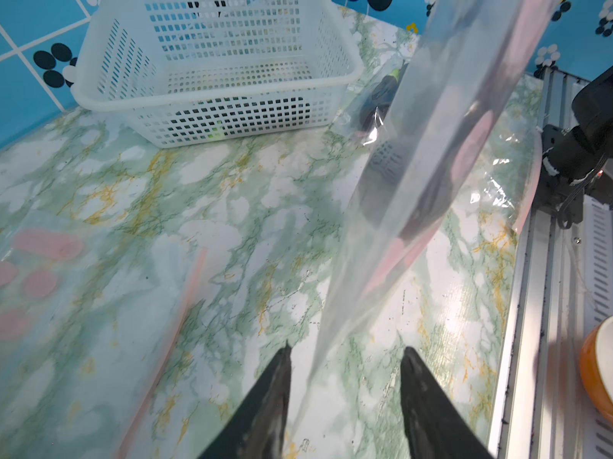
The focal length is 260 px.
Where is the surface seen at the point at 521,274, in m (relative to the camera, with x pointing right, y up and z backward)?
(0.289, -0.058, -0.311)

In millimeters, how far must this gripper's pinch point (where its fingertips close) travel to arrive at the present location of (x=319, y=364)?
212

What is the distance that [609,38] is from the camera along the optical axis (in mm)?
434

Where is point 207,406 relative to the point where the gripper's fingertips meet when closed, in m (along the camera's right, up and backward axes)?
(-0.108, -0.118, -0.183)

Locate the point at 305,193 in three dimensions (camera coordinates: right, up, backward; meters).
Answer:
(0.002, 0.052, -0.385)

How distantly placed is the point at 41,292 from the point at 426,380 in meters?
0.428

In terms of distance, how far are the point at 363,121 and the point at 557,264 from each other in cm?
35.4

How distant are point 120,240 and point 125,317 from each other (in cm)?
9.7

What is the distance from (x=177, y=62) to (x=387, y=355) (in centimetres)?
58.0

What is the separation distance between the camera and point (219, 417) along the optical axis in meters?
0.275

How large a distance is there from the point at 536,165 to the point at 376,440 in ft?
1.418

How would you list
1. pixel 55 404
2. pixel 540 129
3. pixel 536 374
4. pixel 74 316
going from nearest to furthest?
1. pixel 536 374
2. pixel 55 404
3. pixel 74 316
4. pixel 540 129

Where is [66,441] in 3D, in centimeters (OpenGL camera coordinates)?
(-21.4, -17.9, -27.9)

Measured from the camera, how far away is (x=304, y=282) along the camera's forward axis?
12.88 inches

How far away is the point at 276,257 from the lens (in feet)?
1.126

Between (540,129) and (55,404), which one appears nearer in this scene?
(55,404)

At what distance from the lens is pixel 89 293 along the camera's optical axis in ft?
1.110

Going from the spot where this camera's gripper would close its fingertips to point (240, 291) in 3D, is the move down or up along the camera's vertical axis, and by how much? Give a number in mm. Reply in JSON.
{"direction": "down", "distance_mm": 23}

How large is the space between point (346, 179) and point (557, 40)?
0.603m

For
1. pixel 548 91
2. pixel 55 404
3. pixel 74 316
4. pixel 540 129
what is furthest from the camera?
pixel 548 91

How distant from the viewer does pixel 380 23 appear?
1.976 feet

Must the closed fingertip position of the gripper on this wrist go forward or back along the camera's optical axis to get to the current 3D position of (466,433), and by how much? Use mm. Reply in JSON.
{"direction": "back", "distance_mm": 38}

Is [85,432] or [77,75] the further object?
[77,75]

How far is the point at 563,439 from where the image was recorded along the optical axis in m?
0.240

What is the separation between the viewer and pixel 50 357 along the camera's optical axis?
1.022 feet

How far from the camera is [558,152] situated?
348mm

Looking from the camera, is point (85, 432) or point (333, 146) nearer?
point (85, 432)
